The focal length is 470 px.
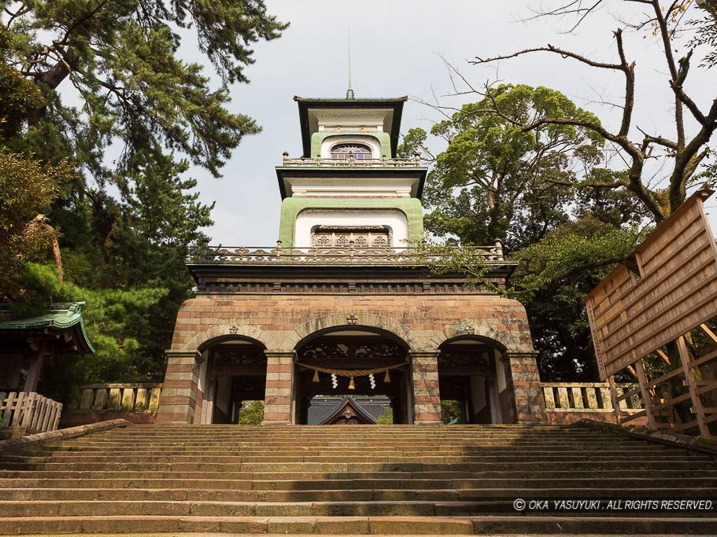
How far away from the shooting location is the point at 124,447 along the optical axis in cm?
860

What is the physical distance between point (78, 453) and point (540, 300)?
18607 mm

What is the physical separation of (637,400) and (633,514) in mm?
10898

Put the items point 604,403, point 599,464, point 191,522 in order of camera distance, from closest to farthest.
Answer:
point 191,522 → point 599,464 → point 604,403

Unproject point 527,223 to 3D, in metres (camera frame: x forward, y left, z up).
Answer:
(26.18, -9.40, 2.50)

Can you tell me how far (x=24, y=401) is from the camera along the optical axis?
9702 millimetres

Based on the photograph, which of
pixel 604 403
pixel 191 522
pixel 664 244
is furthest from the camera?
pixel 604 403

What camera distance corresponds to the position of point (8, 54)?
14.3 meters

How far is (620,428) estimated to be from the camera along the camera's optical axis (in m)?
10.0

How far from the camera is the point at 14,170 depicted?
303 inches

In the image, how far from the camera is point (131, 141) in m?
19.1

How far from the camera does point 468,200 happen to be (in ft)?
88.7

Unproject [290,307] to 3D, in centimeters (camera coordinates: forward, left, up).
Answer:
(1514, 221, -127)

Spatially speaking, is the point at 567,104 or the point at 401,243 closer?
the point at 401,243

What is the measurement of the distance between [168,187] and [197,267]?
935cm

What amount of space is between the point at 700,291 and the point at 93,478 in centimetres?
1017

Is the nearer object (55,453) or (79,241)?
(55,453)

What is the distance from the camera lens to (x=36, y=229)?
455 inches

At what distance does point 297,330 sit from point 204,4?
41.1 ft

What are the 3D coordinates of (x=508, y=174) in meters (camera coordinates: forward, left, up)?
(26.05, -8.27, 5.23)

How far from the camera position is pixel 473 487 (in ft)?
19.6

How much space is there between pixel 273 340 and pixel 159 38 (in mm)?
11697
